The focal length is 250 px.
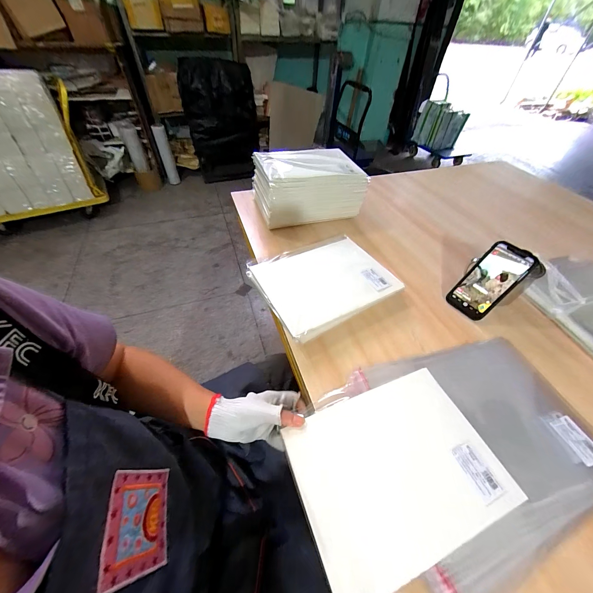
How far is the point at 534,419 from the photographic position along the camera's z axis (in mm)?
385

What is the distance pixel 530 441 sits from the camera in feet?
1.206

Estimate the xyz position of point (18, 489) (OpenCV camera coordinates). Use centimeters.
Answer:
(-17.4, 12.1, 15.9)

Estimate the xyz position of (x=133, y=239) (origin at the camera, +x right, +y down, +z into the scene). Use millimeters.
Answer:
(-1250, -440, 1942)

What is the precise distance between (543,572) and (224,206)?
2.314 m

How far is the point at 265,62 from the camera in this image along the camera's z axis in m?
2.047

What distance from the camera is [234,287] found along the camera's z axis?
1659 mm

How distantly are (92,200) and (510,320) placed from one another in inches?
103.21

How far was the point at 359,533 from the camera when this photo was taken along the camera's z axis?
0.300 m

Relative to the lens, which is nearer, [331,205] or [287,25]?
[331,205]

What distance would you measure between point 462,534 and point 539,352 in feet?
1.186

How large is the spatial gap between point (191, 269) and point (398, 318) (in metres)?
1.556

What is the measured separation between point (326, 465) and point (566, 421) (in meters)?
0.369

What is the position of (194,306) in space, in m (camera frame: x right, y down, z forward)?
(-0.625, 0.059, 1.558)

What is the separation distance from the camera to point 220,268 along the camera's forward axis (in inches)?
69.50

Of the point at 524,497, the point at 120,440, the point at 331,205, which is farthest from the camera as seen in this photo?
the point at 331,205

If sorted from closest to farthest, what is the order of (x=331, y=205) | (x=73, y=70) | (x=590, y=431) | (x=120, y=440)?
1. (x=120, y=440)
2. (x=590, y=431)
3. (x=331, y=205)
4. (x=73, y=70)

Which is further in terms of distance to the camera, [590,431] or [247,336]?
[247,336]

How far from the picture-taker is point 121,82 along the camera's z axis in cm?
197.3

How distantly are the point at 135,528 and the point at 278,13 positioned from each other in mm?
2893

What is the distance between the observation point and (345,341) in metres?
0.466

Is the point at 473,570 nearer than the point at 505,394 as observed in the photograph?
Yes

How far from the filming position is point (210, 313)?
150.9 cm
